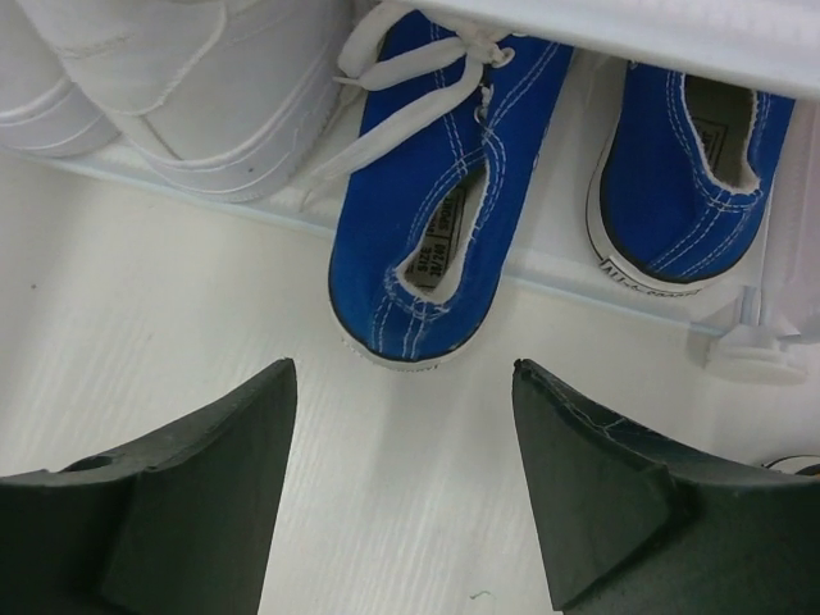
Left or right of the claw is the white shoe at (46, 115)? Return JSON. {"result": "left"}
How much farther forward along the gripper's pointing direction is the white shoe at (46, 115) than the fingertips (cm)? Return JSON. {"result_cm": 11.6}
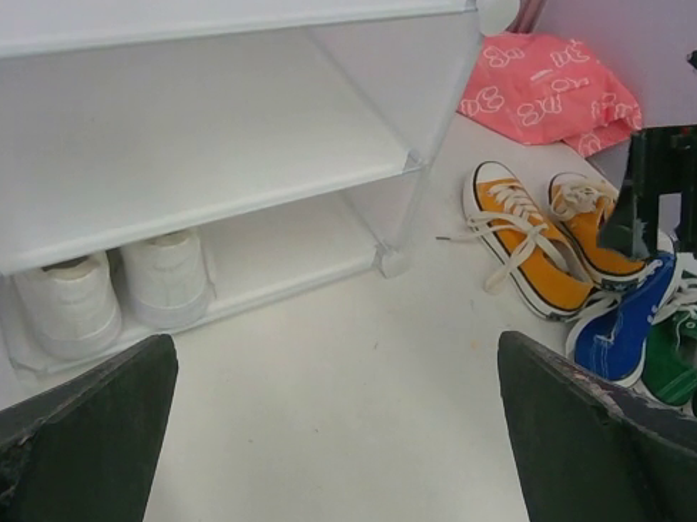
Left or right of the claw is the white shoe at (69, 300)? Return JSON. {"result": "left"}
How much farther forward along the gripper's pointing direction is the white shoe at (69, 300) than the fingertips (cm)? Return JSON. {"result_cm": 18.6}
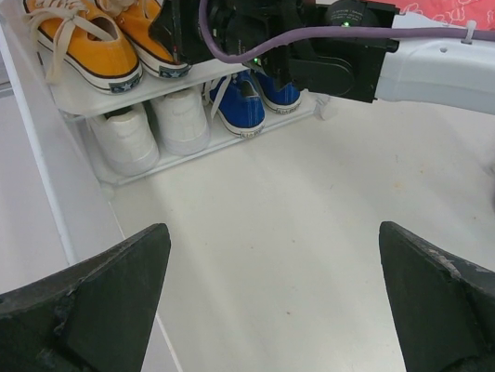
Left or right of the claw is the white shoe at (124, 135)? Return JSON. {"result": "left"}
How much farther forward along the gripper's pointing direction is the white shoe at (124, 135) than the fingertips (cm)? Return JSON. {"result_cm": 27.4}
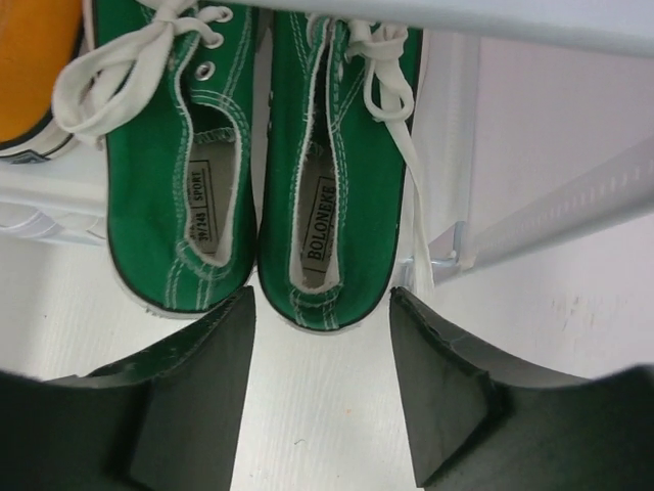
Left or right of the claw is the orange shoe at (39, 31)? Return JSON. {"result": "left"}
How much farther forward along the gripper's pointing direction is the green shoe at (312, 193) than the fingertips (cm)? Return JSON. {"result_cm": 5.7}
